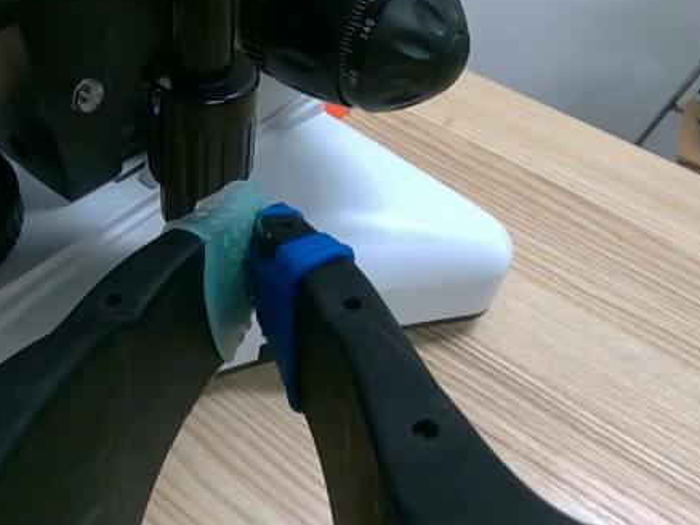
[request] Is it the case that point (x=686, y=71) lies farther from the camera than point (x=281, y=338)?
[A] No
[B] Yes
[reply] [B] Yes
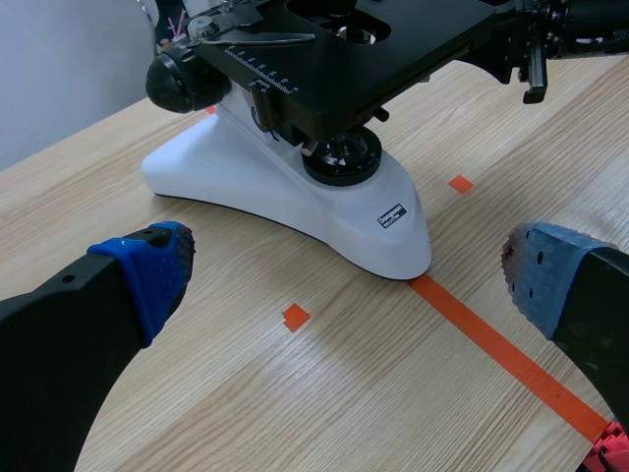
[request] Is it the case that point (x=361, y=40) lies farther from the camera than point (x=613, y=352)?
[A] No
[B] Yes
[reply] [B] Yes
